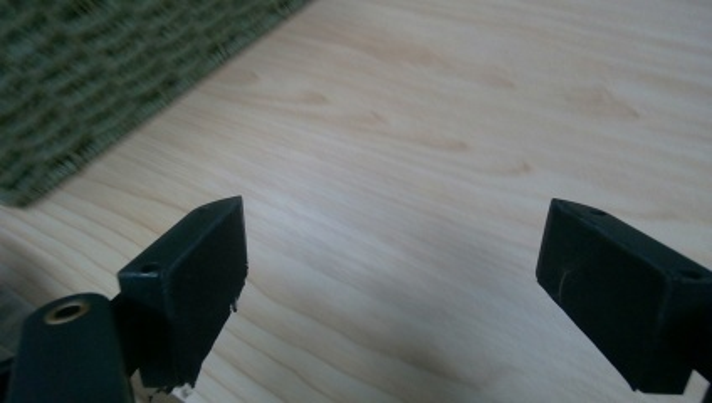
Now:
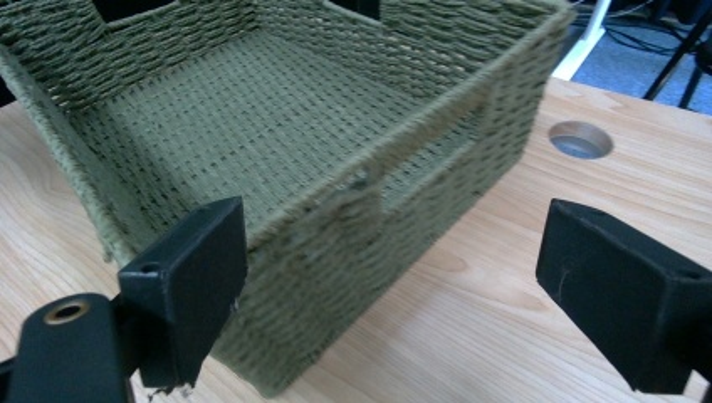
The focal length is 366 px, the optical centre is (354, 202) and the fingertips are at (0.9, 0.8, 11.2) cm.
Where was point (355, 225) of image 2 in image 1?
out of view
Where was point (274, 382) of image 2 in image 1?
[20, 195]
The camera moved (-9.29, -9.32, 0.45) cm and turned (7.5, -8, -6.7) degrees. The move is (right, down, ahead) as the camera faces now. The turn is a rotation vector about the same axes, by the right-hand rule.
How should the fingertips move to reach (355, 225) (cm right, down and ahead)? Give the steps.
Same point in image 1: out of view, so can't triangulate
Depth by eye: about 16.2 cm
Right of the camera = (x - centre x) * depth / focal length = (355 - 354) * 16.2 / 366 = 0.0 cm
Down from the camera = (y - centre y) * depth / focal length = (225 - 202) * 16.2 / 366 = 1.0 cm
From the fingertips = (right, down, depth) - fingertips = (0.0, 1.0, 16.2) - (0.9, 0.8, 11.2) = (-0.9, 0.2, 5.0) cm
Would the fingertips close on that exact spot? no
